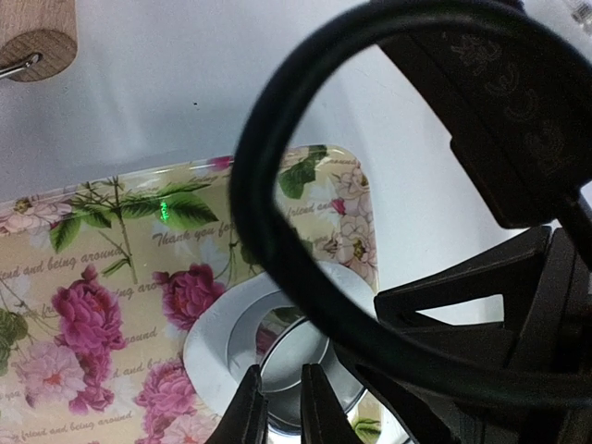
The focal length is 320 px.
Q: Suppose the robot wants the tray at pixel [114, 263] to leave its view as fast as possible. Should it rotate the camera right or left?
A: Right.
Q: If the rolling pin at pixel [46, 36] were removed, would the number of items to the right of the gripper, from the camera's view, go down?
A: No.
